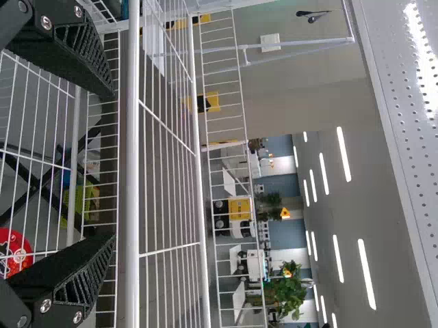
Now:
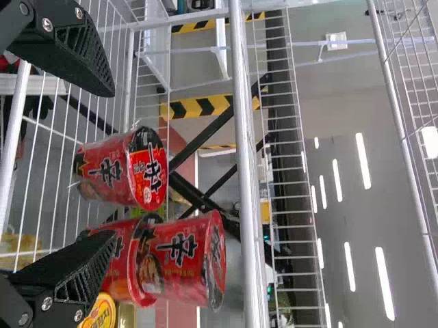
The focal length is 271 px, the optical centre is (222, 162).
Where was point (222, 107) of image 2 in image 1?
hidden
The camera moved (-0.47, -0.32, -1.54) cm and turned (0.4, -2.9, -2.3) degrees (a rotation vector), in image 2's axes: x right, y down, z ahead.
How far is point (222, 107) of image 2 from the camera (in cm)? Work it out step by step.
In image 1: hidden, so can't triangulate
Depth ≈ 171.8 cm
